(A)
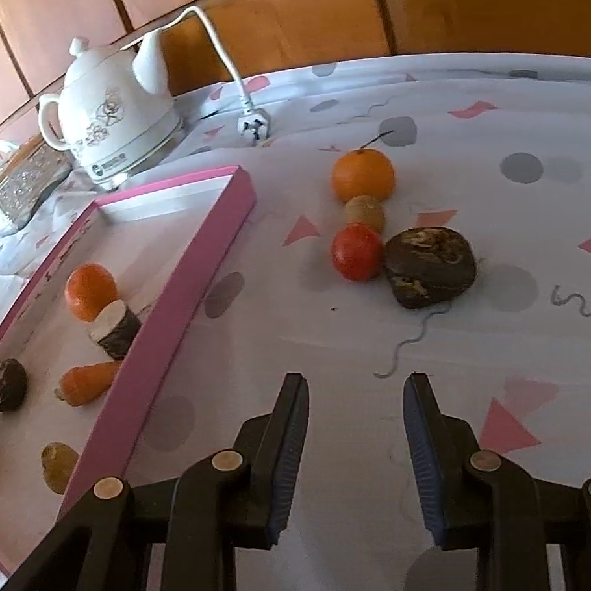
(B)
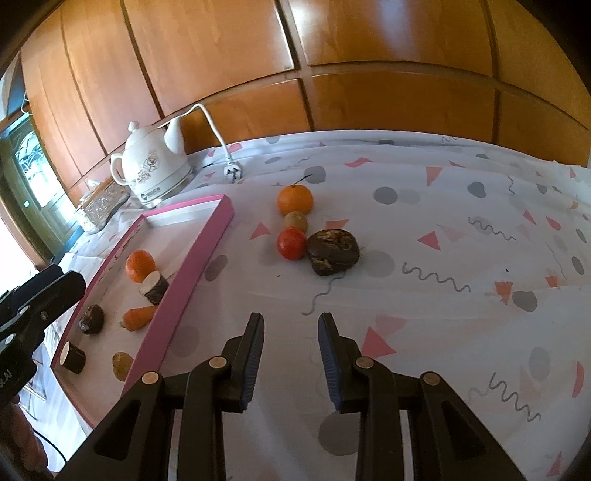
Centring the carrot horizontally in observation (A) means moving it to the right.
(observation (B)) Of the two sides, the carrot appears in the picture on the left.
